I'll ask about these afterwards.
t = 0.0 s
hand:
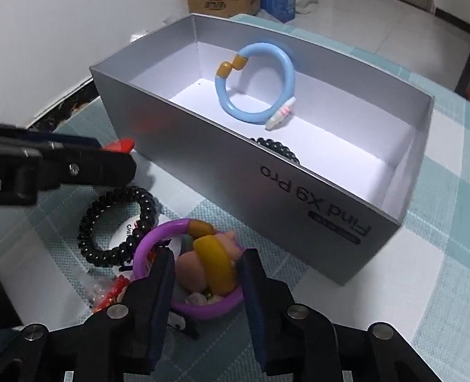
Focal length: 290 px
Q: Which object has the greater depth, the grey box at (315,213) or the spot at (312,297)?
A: The spot at (312,297).
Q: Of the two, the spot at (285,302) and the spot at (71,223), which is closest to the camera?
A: The spot at (285,302).
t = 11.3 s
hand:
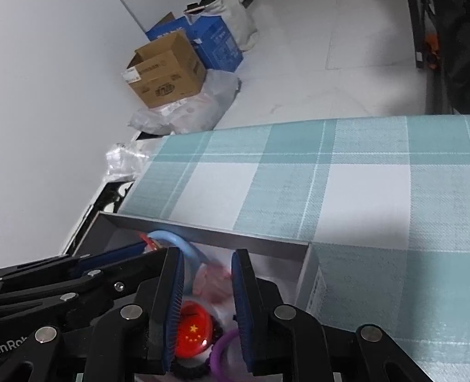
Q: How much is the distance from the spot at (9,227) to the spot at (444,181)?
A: 42.8 in.
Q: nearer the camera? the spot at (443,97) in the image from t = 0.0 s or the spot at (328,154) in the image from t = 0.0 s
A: The spot at (328,154) in the image from t = 0.0 s.
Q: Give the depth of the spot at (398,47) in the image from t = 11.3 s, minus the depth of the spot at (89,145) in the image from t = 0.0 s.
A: 30.7 in.
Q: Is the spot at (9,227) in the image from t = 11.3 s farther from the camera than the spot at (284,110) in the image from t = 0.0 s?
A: Yes.
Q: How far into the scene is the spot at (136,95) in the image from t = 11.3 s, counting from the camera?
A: 45.6 in.
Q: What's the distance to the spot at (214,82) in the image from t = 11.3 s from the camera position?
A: 44.0 in.
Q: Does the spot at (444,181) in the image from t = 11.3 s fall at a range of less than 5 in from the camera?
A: No.
